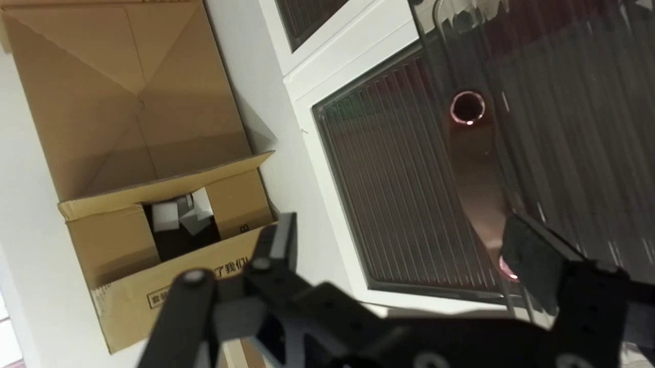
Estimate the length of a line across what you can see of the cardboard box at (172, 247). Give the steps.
True size ≈ 58.0 cm
Opposite edges: (85, 278), (271, 213)
Size in pixels = √((271 − 85)² + (278 − 213)²) = 197 px
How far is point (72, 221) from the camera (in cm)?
97.0
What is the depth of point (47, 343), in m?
1.106
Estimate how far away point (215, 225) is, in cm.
127.1
